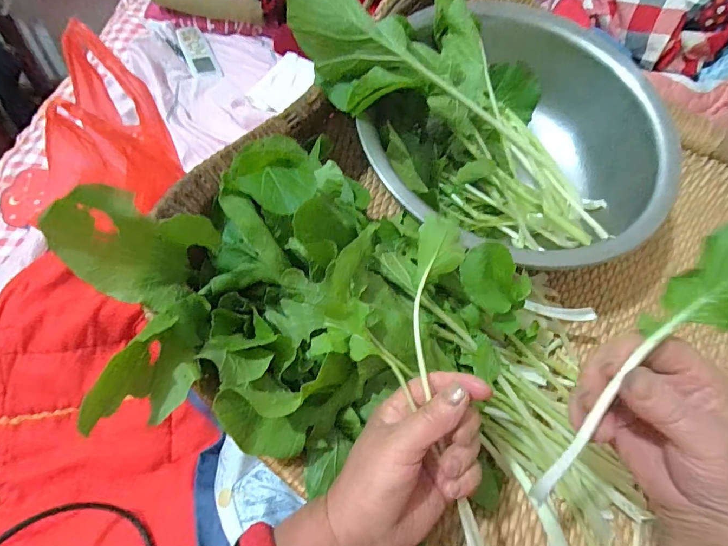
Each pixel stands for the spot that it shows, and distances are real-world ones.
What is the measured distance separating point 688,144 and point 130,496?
0.727 metres

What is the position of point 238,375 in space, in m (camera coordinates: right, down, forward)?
(-0.078, 0.063, 0.256)

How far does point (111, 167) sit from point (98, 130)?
0.083 metres

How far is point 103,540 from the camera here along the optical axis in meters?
0.321

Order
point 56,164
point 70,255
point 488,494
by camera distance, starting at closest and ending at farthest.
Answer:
point 70,255
point 488,494
point 56,164

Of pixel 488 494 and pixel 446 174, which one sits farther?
pixel 446 174

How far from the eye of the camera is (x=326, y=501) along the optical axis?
242mm

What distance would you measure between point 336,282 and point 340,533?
148 mm

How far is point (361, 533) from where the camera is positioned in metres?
0.232

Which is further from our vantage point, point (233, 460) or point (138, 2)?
point (138, 2)

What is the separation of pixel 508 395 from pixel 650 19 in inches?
29.30

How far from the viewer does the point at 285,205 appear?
297 millimetres

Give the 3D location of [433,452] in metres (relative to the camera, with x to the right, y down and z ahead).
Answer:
(0.044, 0.115, 0.265)

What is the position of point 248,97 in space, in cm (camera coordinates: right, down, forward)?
(-20.4, -31.0, 74.5)

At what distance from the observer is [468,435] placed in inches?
10.10

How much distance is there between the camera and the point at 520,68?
527 mm

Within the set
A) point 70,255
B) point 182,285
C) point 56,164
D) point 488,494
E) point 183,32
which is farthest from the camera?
point 183,32

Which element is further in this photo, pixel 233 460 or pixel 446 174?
pixel 446 174

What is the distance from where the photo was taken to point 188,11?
0.859 meters

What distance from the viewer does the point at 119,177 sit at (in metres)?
0.439

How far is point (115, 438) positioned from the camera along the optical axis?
383mm

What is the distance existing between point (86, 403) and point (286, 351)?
4.59 inches

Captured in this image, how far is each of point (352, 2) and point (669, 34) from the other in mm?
639
